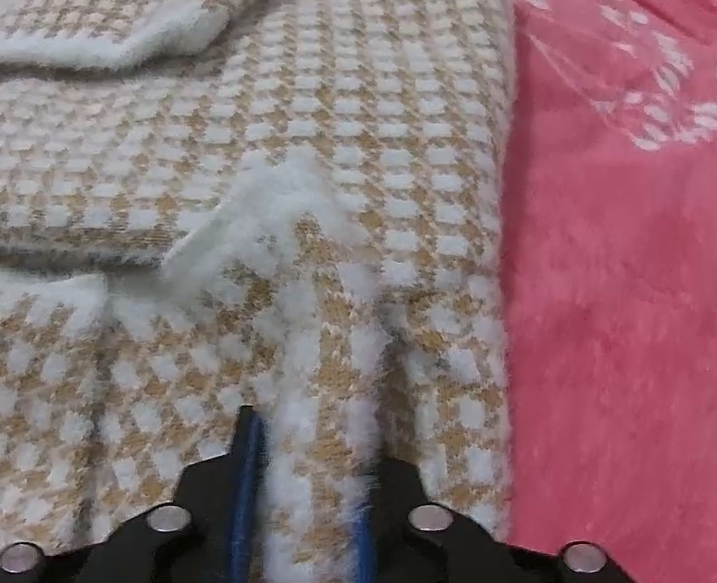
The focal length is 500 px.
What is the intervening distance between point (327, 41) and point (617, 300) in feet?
0.47

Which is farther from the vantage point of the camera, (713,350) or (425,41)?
(425,41)

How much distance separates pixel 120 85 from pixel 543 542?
21.1cm

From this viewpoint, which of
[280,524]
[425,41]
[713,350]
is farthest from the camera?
[425,41]

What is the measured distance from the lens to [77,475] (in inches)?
4.54

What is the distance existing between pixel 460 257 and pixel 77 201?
111 millimetres

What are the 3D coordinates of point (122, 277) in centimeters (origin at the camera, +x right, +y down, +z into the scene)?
(-6.8, -0.4, 13.4)

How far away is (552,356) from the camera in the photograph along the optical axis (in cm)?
15.3

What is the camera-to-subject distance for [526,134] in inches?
8.05

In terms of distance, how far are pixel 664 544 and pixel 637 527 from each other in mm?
12

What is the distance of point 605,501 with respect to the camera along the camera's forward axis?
0.12m

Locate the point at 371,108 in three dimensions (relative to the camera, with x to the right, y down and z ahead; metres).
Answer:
(0.005, -0.062, 0.164)

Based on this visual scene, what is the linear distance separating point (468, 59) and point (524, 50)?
0.233ft

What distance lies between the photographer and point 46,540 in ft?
0.34

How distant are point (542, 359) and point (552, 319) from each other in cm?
1.6

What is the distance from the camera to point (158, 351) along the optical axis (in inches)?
5.20

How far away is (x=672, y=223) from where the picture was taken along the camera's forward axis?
0.17 m

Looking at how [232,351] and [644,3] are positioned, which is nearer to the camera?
[232,351]

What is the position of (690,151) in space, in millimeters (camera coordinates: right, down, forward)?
(161, -67, 195)

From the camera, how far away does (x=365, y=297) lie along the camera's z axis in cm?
11.3

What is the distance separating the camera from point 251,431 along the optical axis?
0.339ft

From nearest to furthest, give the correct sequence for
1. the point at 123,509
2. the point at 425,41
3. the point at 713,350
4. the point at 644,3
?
the point at 123,509 < the point at 713,350 < the point at 425,41 < the point at 644,3
